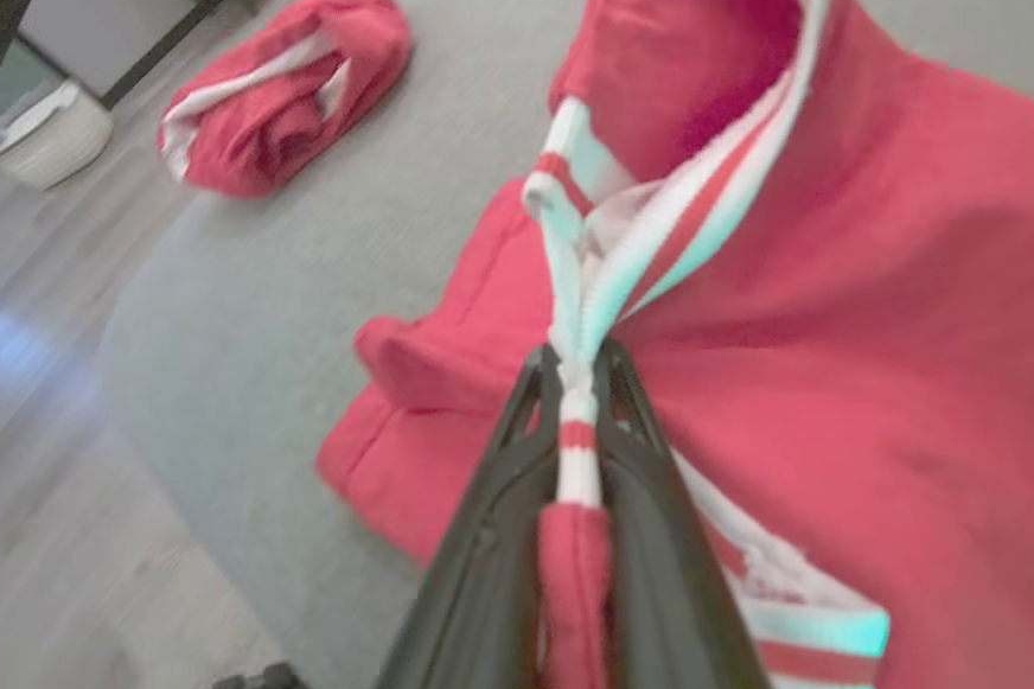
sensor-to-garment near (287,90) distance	13.1 in.
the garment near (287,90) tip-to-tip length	6.8 in.
